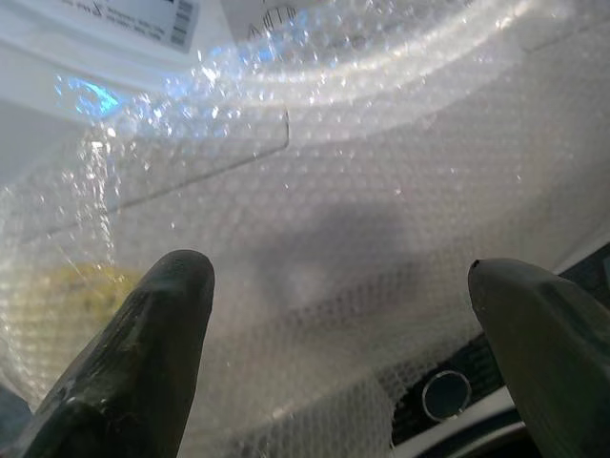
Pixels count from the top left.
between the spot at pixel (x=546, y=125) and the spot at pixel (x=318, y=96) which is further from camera Probably the spot at pixel (x=546, y=125).
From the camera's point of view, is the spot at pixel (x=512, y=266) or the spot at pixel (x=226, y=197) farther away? The spot at pixel (x=226, y=197), it's more distant.
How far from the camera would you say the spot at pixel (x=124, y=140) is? It's roughly 173mm from the lens.
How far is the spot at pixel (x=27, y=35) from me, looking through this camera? 161mm.
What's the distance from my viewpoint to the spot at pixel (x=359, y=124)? The depth is 201mm.
